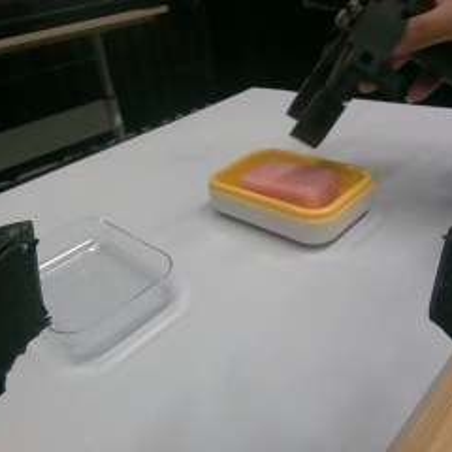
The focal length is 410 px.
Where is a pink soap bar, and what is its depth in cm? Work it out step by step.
Location: (302, 183)
Opposite edges: (242, 176), (335, 190)
Size in the image = √((335 - 242)² + (190 - 176)²) = 94 px
Real size ≈ 8.0 cm
Distance = focal length · real size / size in the image = 410 · 8.0 / 94 = 34.9 cm
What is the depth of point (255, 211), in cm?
34.7
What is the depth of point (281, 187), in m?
0.341
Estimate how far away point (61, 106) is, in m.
1.961
